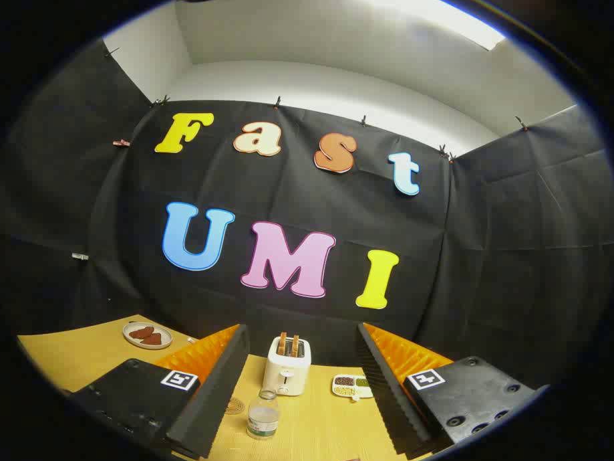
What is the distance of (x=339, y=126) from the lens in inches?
41.69

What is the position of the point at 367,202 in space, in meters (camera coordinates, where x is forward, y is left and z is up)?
(0.956, -0.274, 0.146)

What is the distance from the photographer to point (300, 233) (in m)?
0.884

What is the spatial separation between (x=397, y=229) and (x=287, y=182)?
0.546 meters

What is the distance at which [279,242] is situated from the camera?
0.861 meters

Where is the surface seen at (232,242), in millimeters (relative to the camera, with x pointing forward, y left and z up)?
(846, 298, -54)

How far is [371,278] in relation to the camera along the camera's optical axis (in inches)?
34.57

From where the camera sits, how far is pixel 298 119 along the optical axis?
1032 mm

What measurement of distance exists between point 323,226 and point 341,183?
0.820 ft

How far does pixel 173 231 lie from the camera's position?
83.1 centimetres

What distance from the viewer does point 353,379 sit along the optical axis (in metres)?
0.573

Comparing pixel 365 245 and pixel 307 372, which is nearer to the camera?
pixel 307 372

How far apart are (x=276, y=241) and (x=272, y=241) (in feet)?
0.044

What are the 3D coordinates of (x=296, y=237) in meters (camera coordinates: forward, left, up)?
(0.878, 0.040, -0.034)

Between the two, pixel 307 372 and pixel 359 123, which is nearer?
pixel 307 372

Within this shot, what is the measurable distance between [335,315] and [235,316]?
40.8 centimetres

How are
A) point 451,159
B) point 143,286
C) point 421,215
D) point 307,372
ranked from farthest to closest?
1. point 451,159
2. point 421,215
3. point 143,286
4. point 307,372

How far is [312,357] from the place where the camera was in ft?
2.552

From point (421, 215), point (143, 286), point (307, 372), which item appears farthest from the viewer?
point (421, 215)

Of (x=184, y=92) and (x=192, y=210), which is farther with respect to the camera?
(x=184, y=92)

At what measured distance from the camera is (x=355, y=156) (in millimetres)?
1011

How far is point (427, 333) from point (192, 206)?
1.290 m

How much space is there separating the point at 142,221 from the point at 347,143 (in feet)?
3.613
